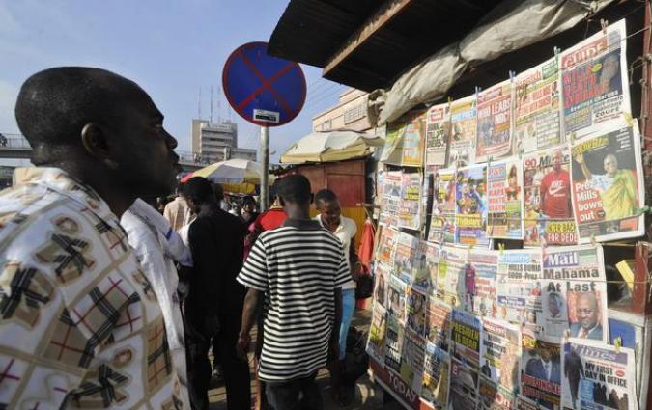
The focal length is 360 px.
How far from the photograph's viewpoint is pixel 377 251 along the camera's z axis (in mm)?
3332

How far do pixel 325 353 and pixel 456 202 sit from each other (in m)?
1.30

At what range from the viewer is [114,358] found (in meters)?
0.68

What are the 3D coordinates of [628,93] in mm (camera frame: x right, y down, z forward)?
(1214, -450, 1449)

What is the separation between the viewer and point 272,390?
221 centimetres

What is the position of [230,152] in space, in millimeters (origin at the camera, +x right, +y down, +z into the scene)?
(-4611, -2515, 17406)

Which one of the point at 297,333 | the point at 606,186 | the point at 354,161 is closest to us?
the point at 606,186

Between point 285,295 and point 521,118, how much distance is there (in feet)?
5.45

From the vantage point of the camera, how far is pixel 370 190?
671cm

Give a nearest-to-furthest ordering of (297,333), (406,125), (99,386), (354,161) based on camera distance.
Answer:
(99,386) < (297,333) < (406,125) < (354,161)

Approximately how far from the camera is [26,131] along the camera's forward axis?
0.85m

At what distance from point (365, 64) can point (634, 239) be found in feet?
7.66

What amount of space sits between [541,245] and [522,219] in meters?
0.17

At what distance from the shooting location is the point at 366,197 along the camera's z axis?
22.2ft

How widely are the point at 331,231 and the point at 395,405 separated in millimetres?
1659

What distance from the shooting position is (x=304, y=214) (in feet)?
7.56

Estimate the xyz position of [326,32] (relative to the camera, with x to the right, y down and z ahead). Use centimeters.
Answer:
(1, -137, 286)

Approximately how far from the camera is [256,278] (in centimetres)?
217

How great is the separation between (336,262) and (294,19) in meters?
1.78

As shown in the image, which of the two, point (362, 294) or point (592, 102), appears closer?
point (592, 102)

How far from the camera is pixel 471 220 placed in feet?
7.30

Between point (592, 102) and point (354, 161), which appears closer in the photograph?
point (592, 102)
